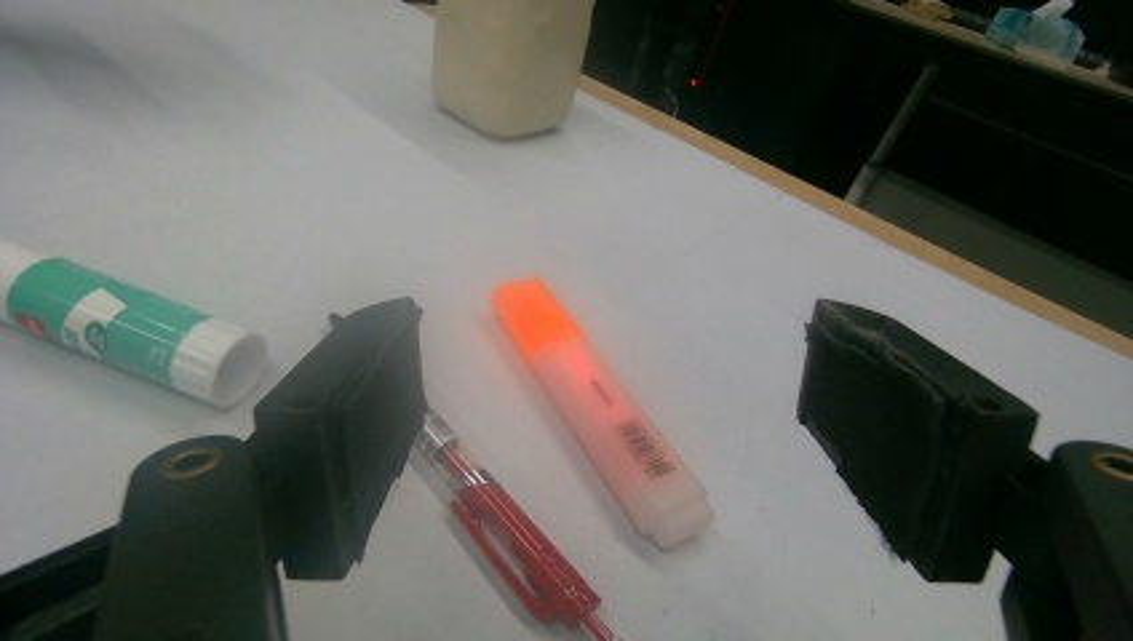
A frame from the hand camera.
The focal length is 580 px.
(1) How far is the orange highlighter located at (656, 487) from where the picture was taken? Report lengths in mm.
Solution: 178 millimetres
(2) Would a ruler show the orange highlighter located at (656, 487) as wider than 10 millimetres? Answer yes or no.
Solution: Yes
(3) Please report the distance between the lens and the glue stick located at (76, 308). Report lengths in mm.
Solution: 174 millimetres
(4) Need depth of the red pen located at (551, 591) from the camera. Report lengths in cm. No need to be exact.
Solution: 15 centimetres
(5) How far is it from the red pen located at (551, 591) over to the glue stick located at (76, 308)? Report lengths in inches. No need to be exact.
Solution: 6 inches
